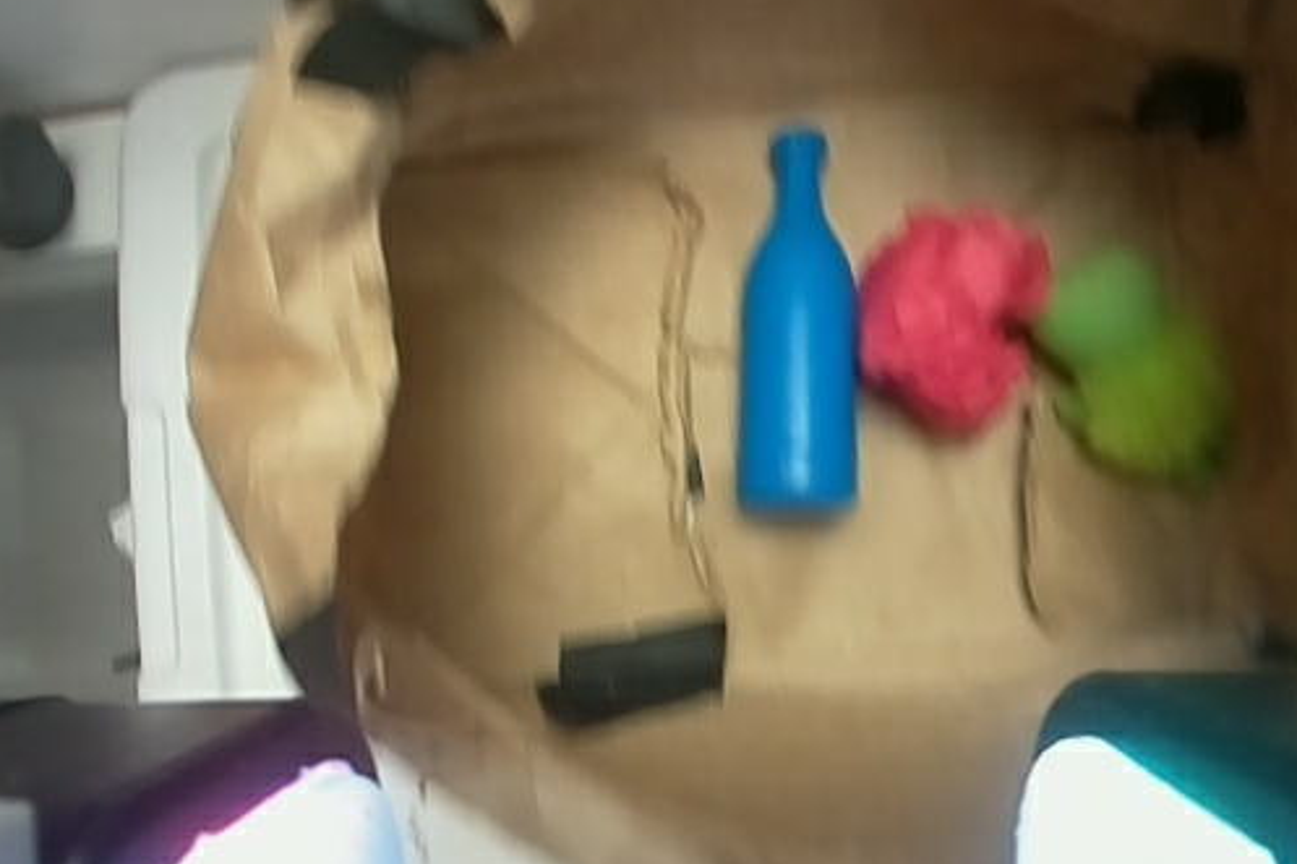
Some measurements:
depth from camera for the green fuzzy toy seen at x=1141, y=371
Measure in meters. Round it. 0.23
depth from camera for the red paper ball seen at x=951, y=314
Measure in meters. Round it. 0.22
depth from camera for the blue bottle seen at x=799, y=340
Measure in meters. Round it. 0.23
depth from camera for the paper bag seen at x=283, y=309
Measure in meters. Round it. 0.16
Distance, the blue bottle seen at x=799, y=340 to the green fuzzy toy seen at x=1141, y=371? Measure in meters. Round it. 0.09
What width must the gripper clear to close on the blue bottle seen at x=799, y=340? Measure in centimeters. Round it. 3
